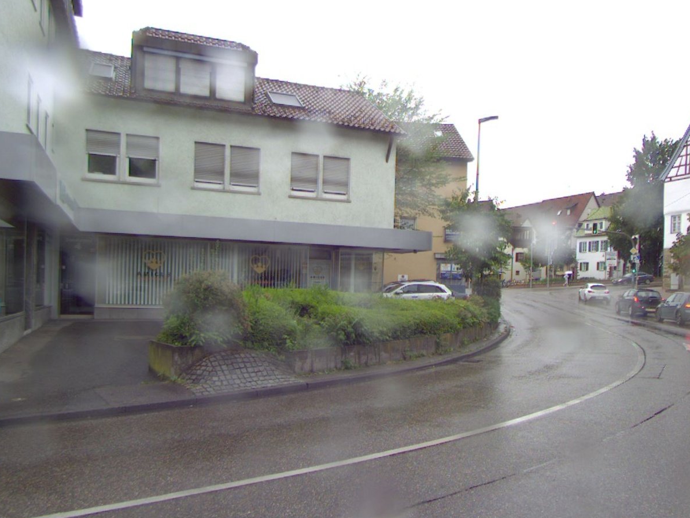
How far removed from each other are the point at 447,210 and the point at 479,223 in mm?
1173

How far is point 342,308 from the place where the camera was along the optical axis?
11.8 meters

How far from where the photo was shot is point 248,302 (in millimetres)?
10551

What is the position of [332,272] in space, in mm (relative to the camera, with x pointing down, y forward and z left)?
(506, 21008, 481)

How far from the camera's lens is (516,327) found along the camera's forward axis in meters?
20.4

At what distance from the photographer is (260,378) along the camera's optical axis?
30.7ft

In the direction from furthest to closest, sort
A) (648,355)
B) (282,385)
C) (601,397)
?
(648,355), (282,385), (601,397)

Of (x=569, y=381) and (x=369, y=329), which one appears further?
(x=369, y=329)

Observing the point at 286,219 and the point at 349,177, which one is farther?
the point at 349,177

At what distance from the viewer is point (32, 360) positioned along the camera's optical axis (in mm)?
9621

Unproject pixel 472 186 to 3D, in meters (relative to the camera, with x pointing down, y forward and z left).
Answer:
(-2.41, 20.14, -4.48)

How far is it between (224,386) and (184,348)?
34.8 inches

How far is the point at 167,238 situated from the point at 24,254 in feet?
17.2

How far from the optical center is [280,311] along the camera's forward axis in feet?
35.1

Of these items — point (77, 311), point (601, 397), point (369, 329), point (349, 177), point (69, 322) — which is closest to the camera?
point (601, 397)

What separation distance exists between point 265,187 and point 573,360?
11509 mm

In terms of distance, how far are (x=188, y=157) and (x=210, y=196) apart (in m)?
1.36

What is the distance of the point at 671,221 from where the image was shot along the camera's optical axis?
5412cm

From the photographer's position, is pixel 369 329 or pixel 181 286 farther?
pixel 369 329

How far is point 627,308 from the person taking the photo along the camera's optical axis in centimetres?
3183

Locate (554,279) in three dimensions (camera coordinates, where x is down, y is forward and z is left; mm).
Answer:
(2445, 69761, -25518)

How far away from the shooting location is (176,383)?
8.75m

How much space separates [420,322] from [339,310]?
8.95ft
